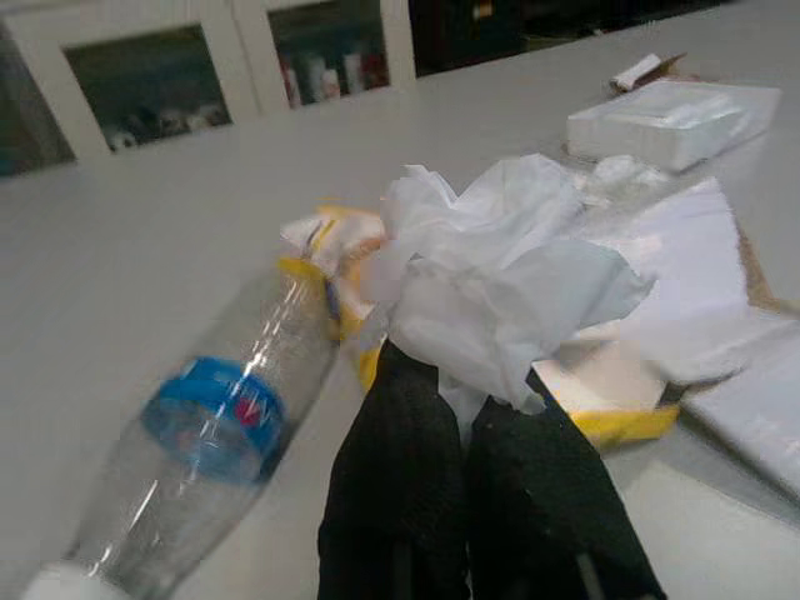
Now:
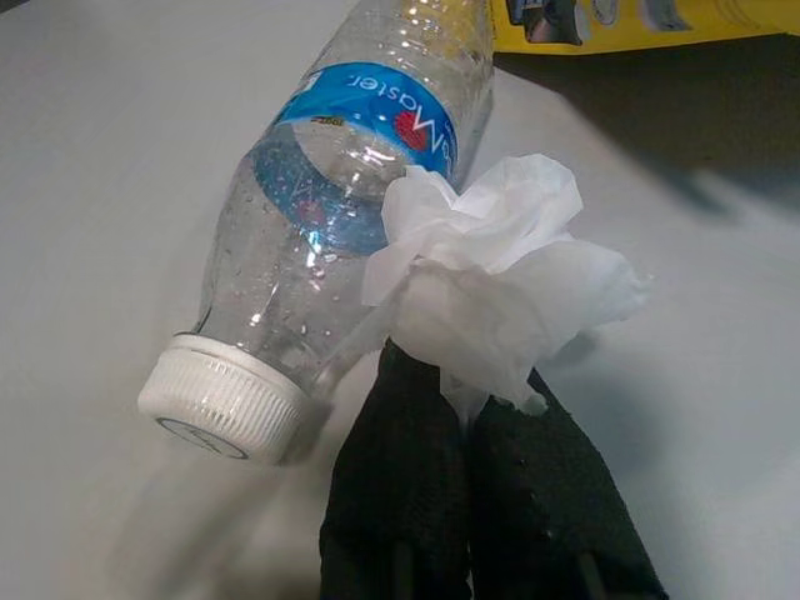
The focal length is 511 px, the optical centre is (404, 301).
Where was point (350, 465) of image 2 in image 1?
on the gripper
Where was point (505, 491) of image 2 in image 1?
on the gripper
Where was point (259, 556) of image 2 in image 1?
out of view
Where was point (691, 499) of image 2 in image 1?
out of view
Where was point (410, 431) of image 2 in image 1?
on the gripper
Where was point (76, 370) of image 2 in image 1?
out of view
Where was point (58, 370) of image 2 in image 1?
out of view
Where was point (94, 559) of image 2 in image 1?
out of view
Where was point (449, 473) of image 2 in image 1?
on the gripper
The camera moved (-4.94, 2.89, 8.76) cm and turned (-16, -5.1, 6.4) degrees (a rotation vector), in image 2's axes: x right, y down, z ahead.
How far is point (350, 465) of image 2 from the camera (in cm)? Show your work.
Same point in image 1: it moves with the camera, so can't triangulate
Depth ≈ 6.5 cm
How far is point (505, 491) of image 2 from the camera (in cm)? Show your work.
Same point in image 1: it moves with the camera, so can't triangulate
Depth ≈ 6.1 cm
